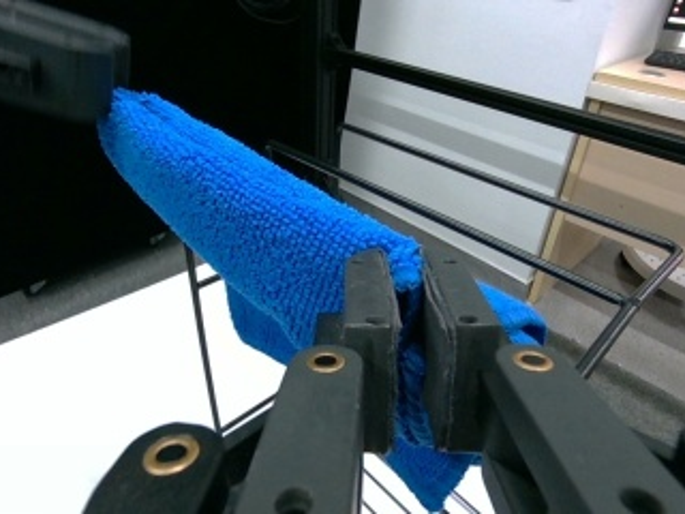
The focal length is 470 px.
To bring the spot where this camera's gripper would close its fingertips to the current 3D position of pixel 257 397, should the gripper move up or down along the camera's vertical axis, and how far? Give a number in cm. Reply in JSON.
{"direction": "down", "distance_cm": 12.4}

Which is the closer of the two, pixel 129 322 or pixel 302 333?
pixel 302 333

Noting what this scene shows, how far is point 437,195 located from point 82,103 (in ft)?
5.028

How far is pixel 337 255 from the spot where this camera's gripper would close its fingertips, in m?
0.016

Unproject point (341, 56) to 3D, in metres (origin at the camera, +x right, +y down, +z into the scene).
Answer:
(-0.001, -0.580, 1.344)

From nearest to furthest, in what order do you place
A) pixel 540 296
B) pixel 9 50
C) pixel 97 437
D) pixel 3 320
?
pixel 9 50, pixel 97 437, pixel 3 320, pixel 540 296

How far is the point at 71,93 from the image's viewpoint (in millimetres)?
151

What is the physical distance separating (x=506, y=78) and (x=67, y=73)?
4.408ft

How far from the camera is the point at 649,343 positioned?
1388 millimetres

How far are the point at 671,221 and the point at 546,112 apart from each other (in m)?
0.507

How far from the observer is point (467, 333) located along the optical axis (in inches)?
2.91

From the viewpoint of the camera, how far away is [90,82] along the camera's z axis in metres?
0.152

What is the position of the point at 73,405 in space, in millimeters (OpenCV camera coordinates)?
(-239, 133, 421)

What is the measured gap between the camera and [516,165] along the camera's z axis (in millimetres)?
1369

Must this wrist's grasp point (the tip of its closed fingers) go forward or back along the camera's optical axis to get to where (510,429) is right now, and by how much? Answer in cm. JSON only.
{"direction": "back", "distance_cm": 4.9}

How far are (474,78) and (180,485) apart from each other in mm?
1477

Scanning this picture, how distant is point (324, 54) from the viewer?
1.361 m

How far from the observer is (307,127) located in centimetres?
150.3

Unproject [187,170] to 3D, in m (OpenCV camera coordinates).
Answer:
(-0.050, -0.028, 0.152)

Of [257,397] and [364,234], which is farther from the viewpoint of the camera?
[257,397]

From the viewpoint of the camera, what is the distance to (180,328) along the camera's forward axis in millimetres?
507

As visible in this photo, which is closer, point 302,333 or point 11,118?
point 302,333

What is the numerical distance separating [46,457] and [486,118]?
1345 millimetres

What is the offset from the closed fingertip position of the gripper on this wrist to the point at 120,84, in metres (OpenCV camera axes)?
(-0.090, -0.067, 0.053)

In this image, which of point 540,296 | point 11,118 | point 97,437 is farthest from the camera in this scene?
point 540,296

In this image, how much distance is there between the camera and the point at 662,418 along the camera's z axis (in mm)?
1164

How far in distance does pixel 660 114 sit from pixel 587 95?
174mm
